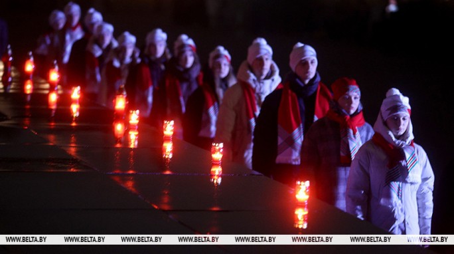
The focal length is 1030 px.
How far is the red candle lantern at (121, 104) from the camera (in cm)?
1157.0
